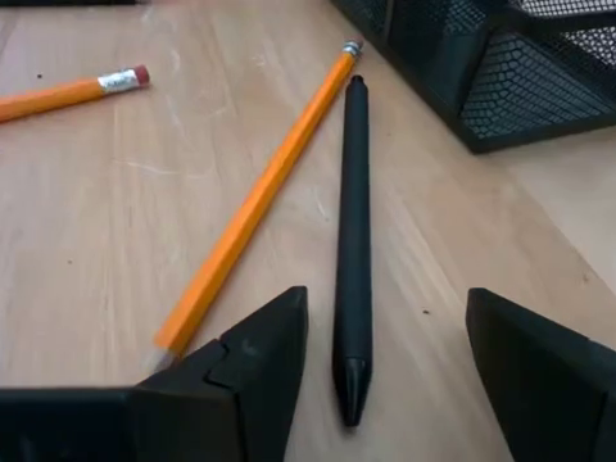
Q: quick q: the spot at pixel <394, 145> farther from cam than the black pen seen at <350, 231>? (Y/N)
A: Y
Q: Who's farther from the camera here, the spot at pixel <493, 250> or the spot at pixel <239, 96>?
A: Farther: the spot at pixel <239, 96>
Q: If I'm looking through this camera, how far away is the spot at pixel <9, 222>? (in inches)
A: Close to 5.2 inches.
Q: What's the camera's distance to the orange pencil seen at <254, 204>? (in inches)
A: It's 5.3 inches away.
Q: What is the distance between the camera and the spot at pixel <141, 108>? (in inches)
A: That's 6.8 inches.
